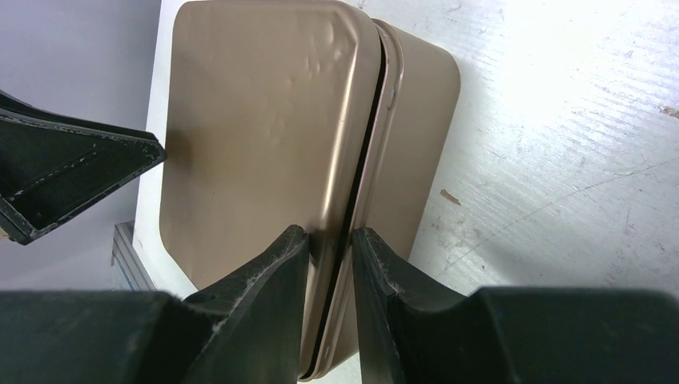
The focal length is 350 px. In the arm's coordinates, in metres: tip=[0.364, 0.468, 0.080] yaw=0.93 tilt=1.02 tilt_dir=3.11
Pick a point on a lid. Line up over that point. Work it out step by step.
Lid: at (275, 71)
Going straight down, the gripper lands at: (329, 233)
Gap right in the picture ≈ -0.026 m
Gap up in the picture ≈ 0.070 m
Picture right, in the arm's axes = (cos(yaw), sin(yaw)) = (cos(0.93), sin(0.93)) = (0.598, 0.802)
Picture up, in the arm's axes = (-sin(yaw), cos(yaw)) = (-0.802, 0.598)
Move = gap right * picture right + gap up * picture up = -0.026 * (0.598, 0.802) + 0.070 * (-0.802, 0.598) = (-0.072, 0.021) m
Target = tip + move = (0.364, 0.468) + (-0.072, 0.021) = (0.292, 0.489) m
Distance to move = sqrt((-0.072)^2 + 0.021^2) = 0.075 m
Lined up to begin with (within 0.02 m)? 0.075 >= 0.02, so no
